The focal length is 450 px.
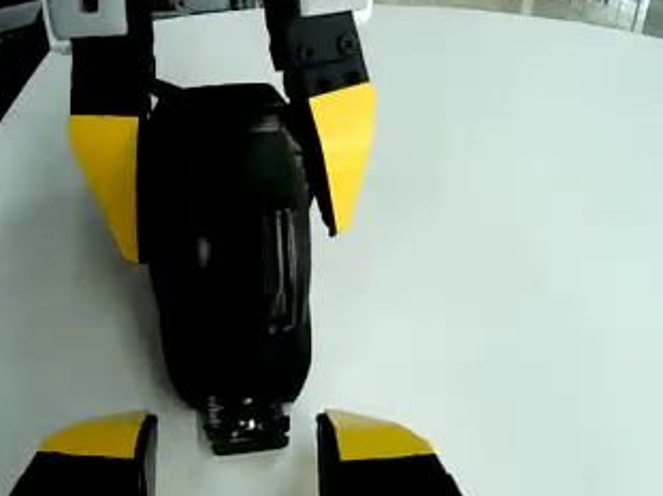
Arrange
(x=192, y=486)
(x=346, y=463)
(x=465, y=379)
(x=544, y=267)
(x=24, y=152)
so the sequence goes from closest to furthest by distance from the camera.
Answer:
(x=346, y=463) → (x=192, y=486) → (x=465, y=379) → (x=544, y=267) → (x=24, y=152)

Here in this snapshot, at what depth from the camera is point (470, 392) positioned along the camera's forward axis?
157 millimetres

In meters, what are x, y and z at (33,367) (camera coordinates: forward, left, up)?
(0.141, 0.110, -0.049)

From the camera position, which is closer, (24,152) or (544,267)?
(544,267)

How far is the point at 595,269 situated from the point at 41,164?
12.43 inches

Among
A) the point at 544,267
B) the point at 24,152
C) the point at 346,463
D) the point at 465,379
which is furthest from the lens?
the point at 24,152

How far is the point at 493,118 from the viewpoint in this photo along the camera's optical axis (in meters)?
0.298

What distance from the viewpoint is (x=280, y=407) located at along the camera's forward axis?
13.2 cm

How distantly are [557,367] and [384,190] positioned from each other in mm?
122

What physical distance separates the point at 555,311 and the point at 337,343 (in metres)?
0.101

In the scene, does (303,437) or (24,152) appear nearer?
(303,437)

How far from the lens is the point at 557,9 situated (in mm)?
3346

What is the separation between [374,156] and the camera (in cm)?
25.2

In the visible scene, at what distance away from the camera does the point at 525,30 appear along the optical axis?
46.5 centimetres

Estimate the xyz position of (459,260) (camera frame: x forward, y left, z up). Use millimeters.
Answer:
(201, -59, -7)

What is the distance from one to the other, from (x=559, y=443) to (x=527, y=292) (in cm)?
7.1

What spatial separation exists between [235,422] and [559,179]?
232 mm

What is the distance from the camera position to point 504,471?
135mm

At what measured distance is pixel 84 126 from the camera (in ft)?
0.352

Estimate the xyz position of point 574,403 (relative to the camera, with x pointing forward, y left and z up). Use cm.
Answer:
(15.4, -9.9, -6.2)

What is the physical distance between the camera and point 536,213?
0.230 m

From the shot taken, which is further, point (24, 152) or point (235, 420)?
point (24, 152)

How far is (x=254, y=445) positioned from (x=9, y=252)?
15.1 centimetres
